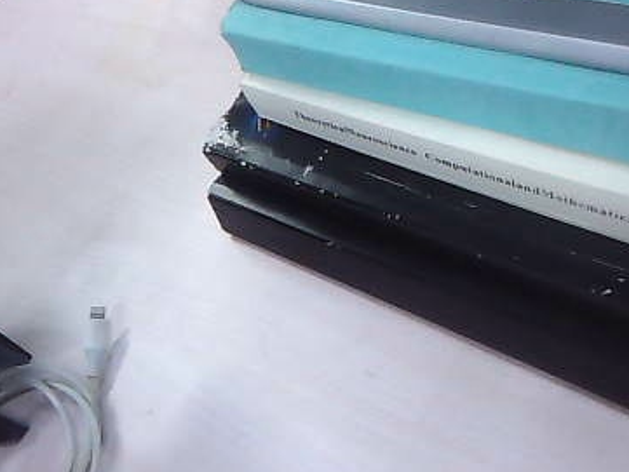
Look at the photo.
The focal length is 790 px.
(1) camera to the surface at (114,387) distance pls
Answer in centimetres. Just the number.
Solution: 34.8
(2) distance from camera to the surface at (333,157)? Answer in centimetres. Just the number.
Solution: 31.5
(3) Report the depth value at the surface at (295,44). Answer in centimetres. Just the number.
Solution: 29.0
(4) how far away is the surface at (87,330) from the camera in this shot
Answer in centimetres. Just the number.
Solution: 37.4
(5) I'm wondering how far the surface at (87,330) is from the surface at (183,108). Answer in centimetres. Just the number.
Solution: 13.9
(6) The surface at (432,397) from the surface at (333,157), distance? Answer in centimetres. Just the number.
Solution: 10.1
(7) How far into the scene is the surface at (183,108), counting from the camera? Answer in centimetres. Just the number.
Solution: 44.5
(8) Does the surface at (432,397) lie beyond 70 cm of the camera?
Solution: No.
